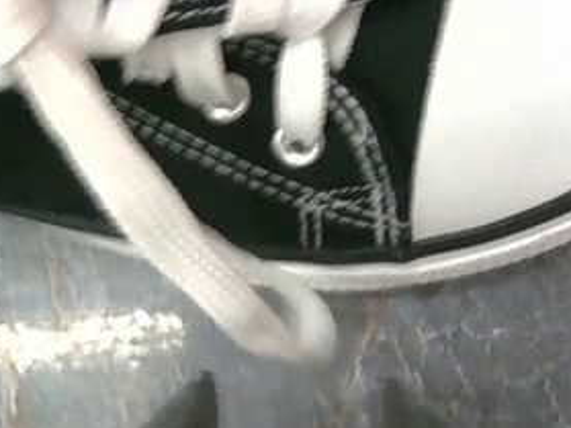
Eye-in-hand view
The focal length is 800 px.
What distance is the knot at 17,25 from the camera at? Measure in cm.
~12.3 cm
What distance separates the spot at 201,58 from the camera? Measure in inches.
~5.6 in
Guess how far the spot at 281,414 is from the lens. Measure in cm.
~19.4 cm
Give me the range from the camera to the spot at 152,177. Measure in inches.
~5.3 in
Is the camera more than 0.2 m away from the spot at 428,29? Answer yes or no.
no
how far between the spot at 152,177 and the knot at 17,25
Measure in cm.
~3.0 cm
